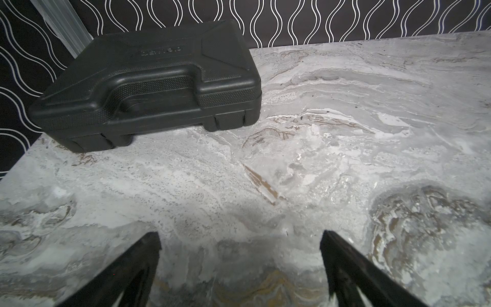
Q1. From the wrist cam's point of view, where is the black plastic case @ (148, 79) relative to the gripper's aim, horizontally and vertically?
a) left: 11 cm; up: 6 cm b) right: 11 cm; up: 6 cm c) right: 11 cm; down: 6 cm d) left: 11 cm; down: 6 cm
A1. a

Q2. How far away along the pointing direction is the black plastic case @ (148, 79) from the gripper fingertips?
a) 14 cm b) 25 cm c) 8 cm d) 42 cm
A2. a

